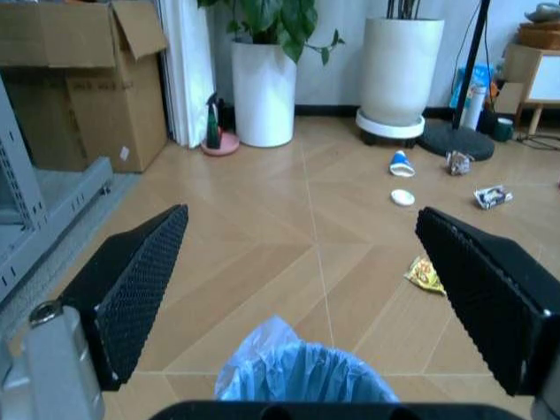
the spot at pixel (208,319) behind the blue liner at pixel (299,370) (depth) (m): 0.34
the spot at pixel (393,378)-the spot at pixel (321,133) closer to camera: spot at pixel (393,378)
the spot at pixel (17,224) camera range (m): 0.82
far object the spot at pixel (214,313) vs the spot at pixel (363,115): spot at pixel (363,115)
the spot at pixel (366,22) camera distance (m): 1.52
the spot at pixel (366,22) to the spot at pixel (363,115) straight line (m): 0.37
